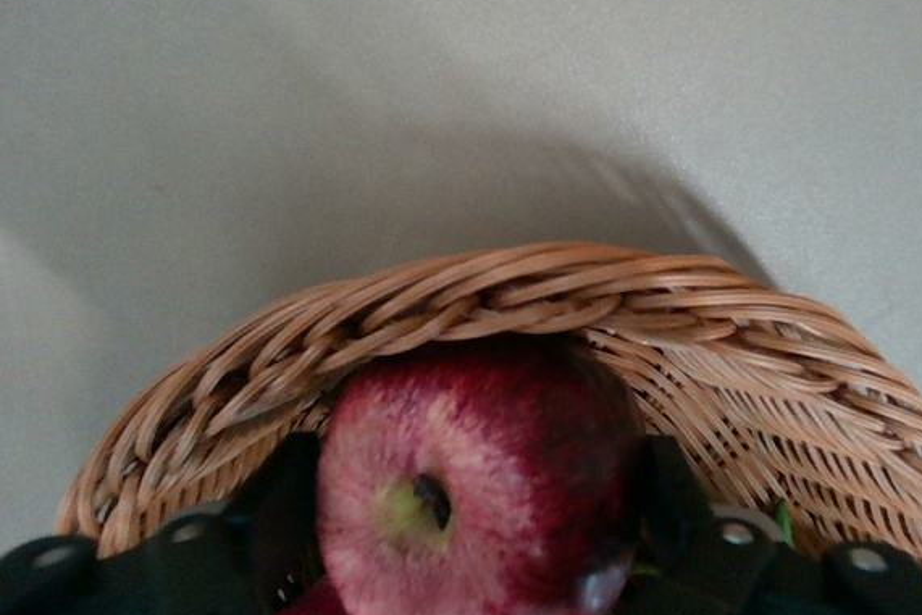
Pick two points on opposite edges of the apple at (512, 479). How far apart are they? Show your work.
True size ≈ 6.9 cm
Opposite edges: (317, 479), (635, 479)
Size in pixels = 635 − 317 = 318 px
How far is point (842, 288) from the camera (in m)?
0.204
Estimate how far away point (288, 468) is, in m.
0.134
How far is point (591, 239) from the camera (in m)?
0.192
